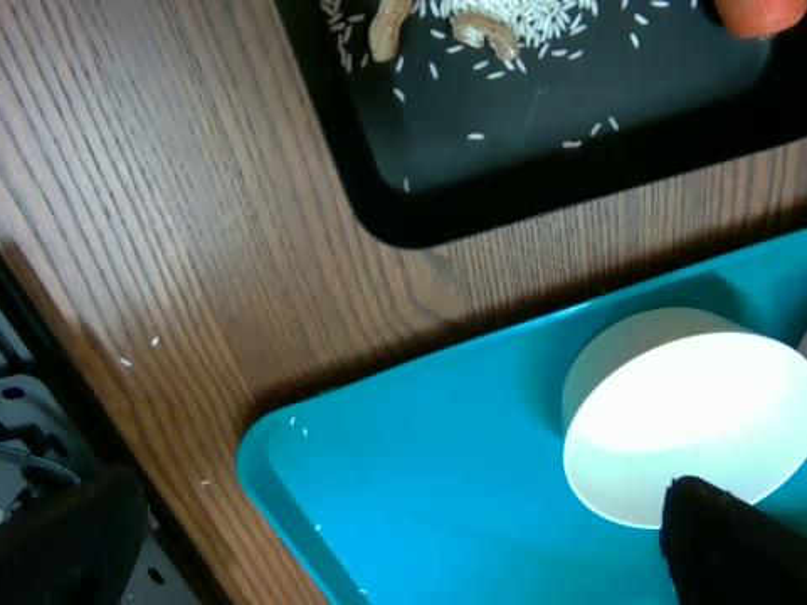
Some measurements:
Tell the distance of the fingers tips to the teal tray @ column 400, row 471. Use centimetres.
24.0
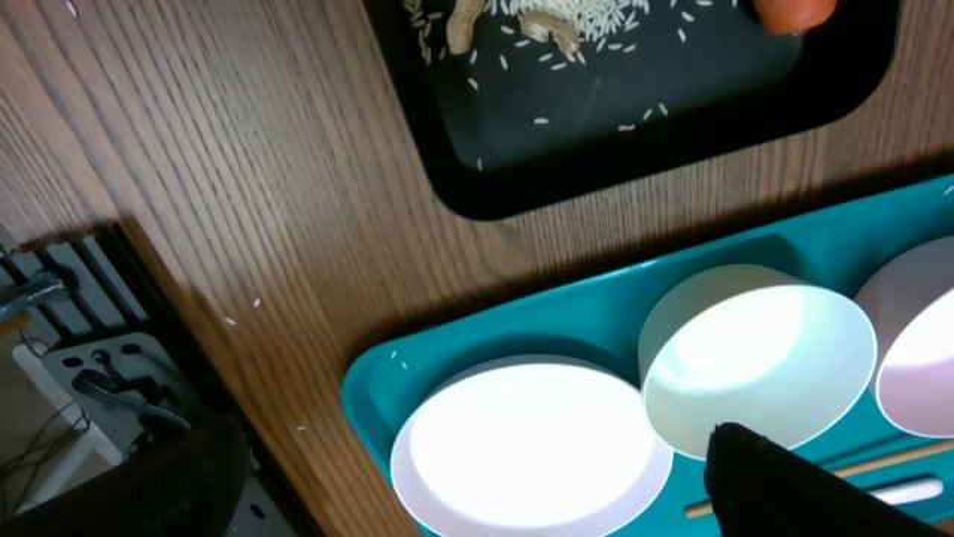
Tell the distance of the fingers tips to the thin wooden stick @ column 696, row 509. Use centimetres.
36.1
